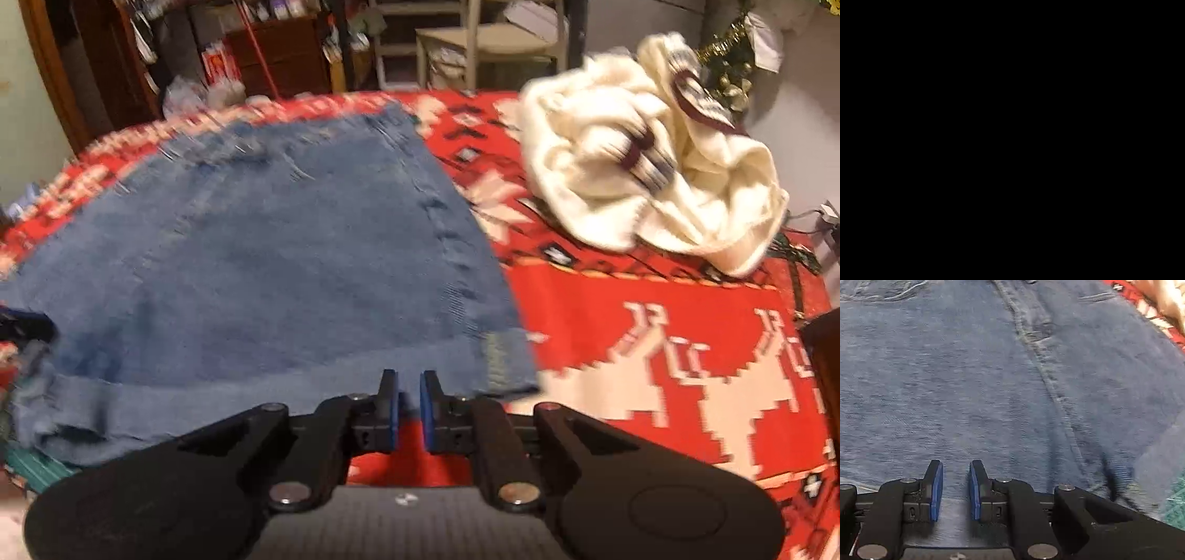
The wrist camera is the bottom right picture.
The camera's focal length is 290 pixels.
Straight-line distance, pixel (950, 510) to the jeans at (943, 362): 11.6 centimetres.
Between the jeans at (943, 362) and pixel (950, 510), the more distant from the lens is the jeans at (943, 362).
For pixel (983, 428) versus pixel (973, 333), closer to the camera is pixel (983, 428).
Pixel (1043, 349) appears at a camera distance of 24.8 centimetres.
